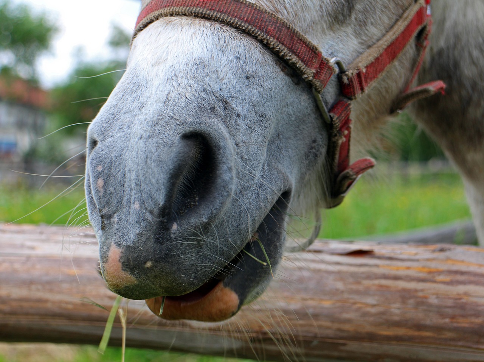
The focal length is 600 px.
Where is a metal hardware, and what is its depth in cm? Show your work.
Position in the image: (321, 107)
Endpoints: (313, 88), (329, 124)
Size in the image = √((329 − 313)² + (124 − 88)²) = 39 px
True size ≈ 3.3 cm
Depth = focal length × true size / size in the image = 600 × 3.3 / 39 = 50.8 cm
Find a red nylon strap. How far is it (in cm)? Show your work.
Position in the image: (342, 154)
Endpoints: (340, 202), (342, 97)
Size in the image = √((342 − 340)² + (202 − 97)²) = 105 px
True size ≈ 10.0 cm
Depth = focal length × true size / size in the image = 600 × 10.0 / 105 = 57.1 cm
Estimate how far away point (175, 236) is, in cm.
40.7
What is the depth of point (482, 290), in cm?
57.5
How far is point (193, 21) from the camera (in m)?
0.452
